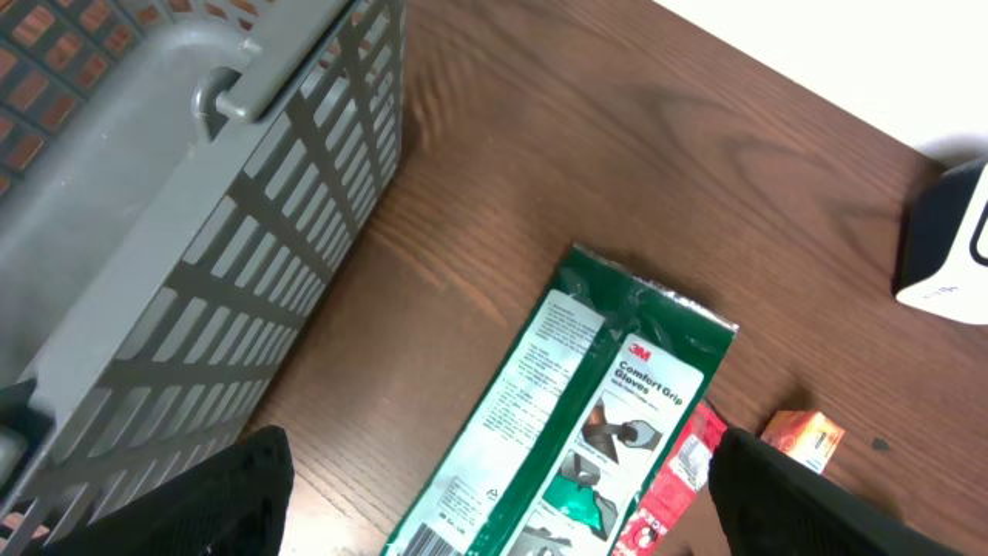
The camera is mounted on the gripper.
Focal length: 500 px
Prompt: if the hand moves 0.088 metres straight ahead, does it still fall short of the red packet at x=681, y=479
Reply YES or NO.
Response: YES

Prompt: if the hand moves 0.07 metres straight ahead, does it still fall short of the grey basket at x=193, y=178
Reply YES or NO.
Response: YES

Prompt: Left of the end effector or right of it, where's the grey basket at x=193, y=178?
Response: My answer: left.

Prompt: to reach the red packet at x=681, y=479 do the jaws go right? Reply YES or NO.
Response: YES

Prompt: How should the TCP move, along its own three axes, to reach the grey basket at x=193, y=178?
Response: The gripper should go 0.098 metres to the left, 0.030 metres up and 0.089 metres forward.

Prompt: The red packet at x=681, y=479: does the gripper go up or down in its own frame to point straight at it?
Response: In the tool frame, the vertical direction toward the red packet at x=681, y=479 is down.

